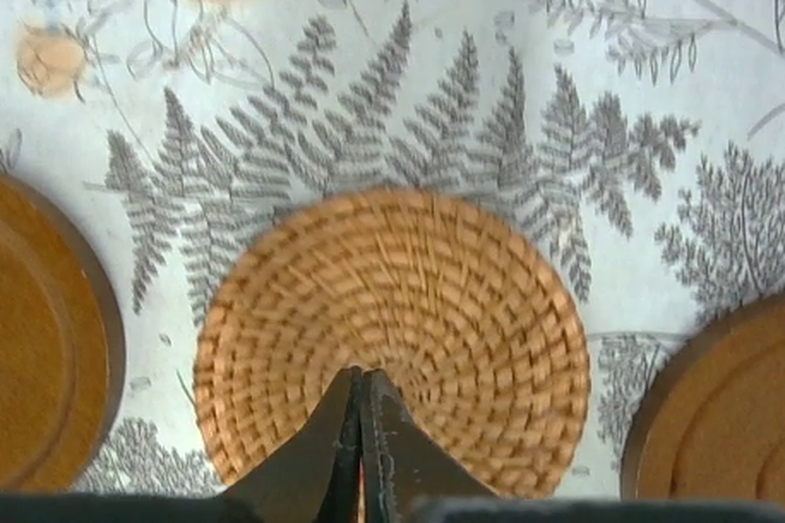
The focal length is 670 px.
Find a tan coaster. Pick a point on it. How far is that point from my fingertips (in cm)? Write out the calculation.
Where the fingertips would meet: at (362, 385), depth: about 14.9 cm
Tan coaster: at (407, 283), depth: about 17.8 cm
Forward = object depth - fingertip depth = 17.8 - 14.9 = 2.9 cm
Right of the fingertips: about 1.1 cm
Down from the fingertips: about -2.3 cm
Total distance = sqrt(forward^2 + right^2 + down^2) = sqrt(2.9^2 + 1.1^2 + (-2.3)^2) = 3.9 cm
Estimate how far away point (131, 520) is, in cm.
3.4
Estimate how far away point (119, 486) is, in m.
0.19
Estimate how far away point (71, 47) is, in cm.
17.9
